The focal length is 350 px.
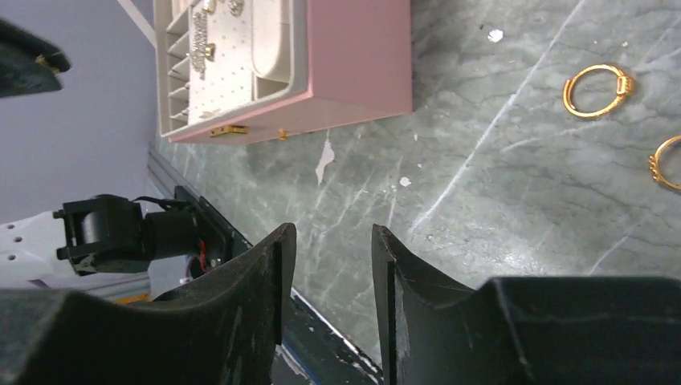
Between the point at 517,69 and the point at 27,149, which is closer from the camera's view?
the point at 517,69

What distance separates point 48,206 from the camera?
60.7 cm

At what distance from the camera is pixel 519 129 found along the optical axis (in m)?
0.168

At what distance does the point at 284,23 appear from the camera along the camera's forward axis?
0.543 ft

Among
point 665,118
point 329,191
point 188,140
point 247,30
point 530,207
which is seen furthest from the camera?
point 188,140

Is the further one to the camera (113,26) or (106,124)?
(106,124)

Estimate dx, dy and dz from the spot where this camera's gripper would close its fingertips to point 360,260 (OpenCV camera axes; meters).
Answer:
(0.016, 0.032, 0.107)

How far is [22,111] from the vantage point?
1.778 feet

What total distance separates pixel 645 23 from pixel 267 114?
175mm

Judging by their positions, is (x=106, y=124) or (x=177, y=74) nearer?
(x=177, y=74)

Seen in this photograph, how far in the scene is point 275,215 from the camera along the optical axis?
1.128 feet

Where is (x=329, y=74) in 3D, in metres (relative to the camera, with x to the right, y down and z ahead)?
(-0.008, -0.056, 0.168)

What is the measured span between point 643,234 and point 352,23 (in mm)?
159

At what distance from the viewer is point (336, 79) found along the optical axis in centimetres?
17.1

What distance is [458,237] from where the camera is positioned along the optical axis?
0.196 metres

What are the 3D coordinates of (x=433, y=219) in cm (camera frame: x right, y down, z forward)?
(5.1, 1.7, 20.8)

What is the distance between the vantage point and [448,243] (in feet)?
0.659

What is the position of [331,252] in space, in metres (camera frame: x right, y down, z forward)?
(-0.013, 0.050, 0.281)

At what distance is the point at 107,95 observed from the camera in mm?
604

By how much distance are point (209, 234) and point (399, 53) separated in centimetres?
35.1

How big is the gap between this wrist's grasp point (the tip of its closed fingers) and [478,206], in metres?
0.085

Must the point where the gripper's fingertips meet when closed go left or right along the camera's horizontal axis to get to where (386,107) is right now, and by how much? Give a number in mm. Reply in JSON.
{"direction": "right", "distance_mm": 28}

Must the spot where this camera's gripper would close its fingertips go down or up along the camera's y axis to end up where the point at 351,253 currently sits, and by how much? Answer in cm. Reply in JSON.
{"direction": "down", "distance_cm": 2.8}

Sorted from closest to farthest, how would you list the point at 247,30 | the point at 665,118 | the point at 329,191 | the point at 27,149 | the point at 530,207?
the point at 665,118 → the point at 530,207 → the point at 247,30 → the point at 329,191 → the point at 27,149

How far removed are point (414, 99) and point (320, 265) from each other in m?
0.156

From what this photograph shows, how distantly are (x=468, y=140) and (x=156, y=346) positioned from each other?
0.175 meters

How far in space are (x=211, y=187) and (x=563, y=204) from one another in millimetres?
413
